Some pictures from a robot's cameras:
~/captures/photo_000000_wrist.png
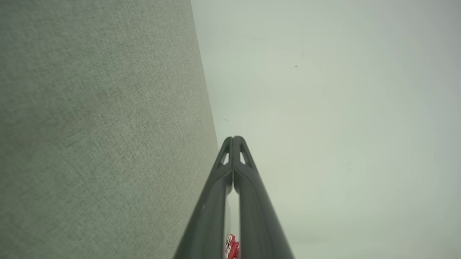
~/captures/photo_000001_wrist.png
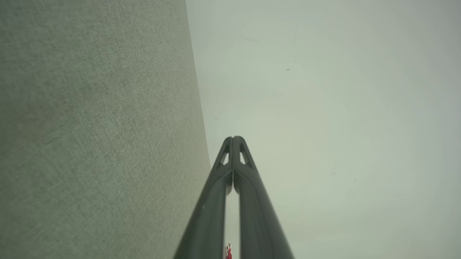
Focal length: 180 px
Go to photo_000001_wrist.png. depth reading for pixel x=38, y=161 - 11 cm
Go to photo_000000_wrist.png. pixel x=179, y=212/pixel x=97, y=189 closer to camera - pixel x=97, y=189
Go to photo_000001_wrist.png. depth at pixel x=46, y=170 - 11 cm
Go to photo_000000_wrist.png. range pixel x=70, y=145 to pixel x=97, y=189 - 4 cm
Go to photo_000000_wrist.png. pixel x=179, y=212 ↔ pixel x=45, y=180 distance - 20 cm
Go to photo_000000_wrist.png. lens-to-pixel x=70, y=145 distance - 13 cm
